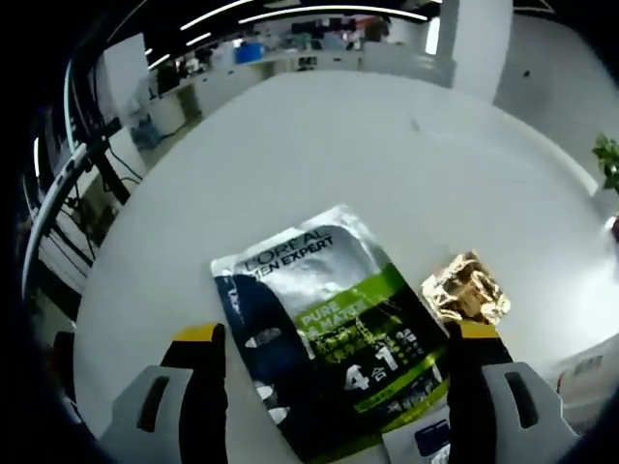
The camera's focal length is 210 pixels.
Prompt: From this vantage point, how far off is the white desk seen at (338, 156)? Round it.
Response: 0.22 meters.

Prompt: Which one is deeper in the image, point (427, 203) or the flat silver-green foil sachet seen at (334, 333)?
Response: Point (427, 203).

Prompt: The white desk seen at (338, 156) to the flat silver-green foil sachet seen at (334, 333), how far? Round it.
Response: 0.18 meters.

Prompt: nearer the camera? point (336, 87) or point (176, 299)
Response: Point (176, 299).

Prompt: distance camera point (486, 212)
Round it.
Response: 0.17 meters.

Prompt: Quick one: point (415, 188) nearer the lens than point (286, 288)?
Response: No.

Prompt: If I'm looking through this camera, how far away is point (380, 125)? Round it.
Response: 0.27 meters.

